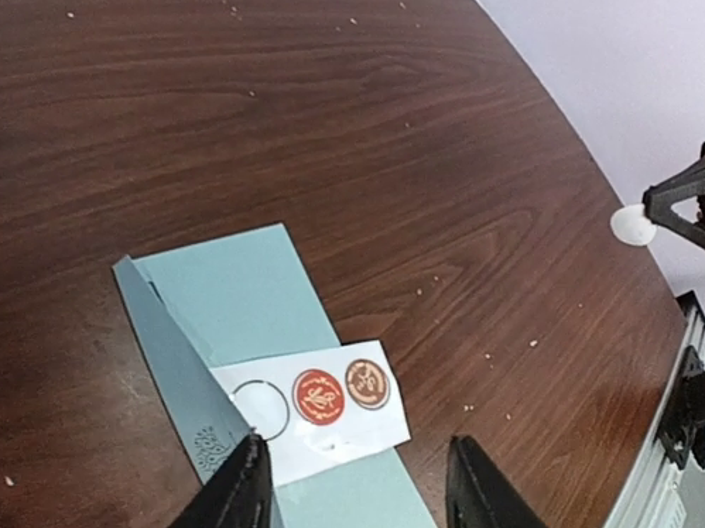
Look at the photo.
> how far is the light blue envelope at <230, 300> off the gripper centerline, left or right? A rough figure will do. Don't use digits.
left seven centimetres
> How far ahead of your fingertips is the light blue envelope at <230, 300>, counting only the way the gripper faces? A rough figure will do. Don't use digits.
fifteen centimetres
